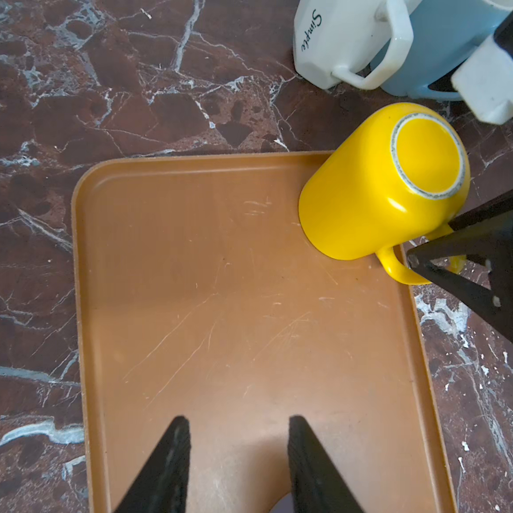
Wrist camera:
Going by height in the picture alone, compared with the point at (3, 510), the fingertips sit higher.
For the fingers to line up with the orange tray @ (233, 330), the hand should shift 0.2 cm to the left.
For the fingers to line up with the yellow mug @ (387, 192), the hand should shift 8.8 cm to the right.
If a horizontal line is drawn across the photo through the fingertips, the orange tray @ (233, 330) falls above it.
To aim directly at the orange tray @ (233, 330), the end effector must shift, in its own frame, down.
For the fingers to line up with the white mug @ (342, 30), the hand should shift 8.1 cm to the right.
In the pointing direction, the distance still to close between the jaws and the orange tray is 12.8 cm.
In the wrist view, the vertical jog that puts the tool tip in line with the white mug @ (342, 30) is 13.4 cm up.
